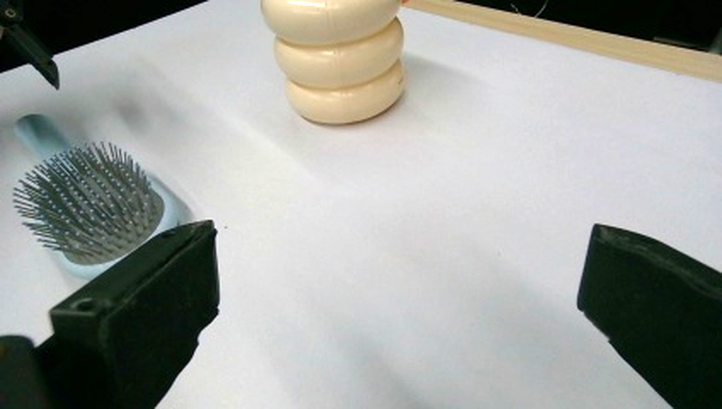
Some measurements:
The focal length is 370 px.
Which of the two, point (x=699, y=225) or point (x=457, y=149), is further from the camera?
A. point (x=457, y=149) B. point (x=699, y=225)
A
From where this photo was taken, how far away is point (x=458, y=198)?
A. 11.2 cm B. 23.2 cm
B
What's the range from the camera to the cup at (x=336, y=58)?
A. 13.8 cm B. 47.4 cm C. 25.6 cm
C
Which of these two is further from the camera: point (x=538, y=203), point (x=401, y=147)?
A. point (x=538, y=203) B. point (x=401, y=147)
B
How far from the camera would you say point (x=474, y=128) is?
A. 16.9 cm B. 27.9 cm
B
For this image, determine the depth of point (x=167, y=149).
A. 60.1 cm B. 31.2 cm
B
